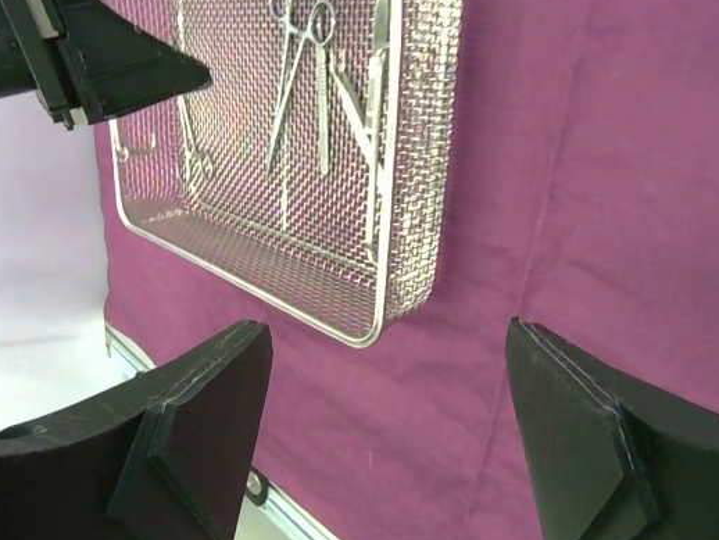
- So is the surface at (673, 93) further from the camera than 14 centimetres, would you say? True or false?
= True.
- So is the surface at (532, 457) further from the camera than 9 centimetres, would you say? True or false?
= True.
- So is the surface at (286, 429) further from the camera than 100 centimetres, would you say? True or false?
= False.
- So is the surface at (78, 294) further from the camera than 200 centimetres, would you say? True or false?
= False.
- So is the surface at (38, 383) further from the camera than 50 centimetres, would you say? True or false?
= True.
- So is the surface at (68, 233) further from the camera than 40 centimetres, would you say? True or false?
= True.
